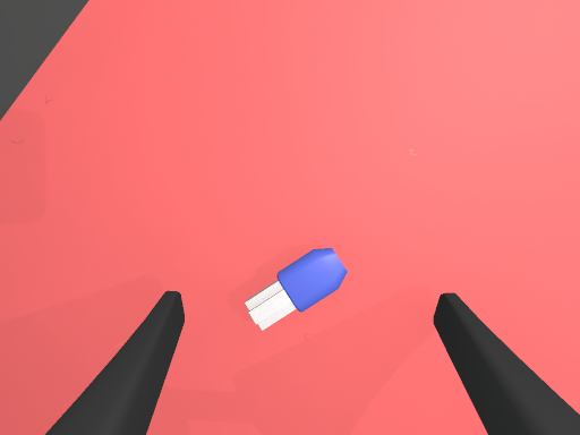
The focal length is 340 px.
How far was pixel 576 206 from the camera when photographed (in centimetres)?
12.2

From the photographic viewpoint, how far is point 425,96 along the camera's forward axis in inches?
4.97

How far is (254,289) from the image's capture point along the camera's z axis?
129mm

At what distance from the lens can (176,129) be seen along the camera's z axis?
133 mm

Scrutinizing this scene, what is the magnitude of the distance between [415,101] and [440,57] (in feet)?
0.062

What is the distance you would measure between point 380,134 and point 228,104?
0.195ft

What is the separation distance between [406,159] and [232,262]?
3.01 inches

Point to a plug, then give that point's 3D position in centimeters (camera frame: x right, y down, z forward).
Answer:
[297,287], at (0.3, 2.4, 11.6)

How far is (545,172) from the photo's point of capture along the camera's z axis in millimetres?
123

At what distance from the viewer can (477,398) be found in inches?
3.73

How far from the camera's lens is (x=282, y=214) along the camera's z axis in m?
0.129

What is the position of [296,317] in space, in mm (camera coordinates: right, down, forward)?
(2, 38, 127)

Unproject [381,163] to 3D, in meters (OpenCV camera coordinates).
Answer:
(0.034, -0.020, 0.127)

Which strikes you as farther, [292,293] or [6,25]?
[6,25]

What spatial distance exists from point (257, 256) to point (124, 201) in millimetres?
58

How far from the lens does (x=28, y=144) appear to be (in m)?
0.137
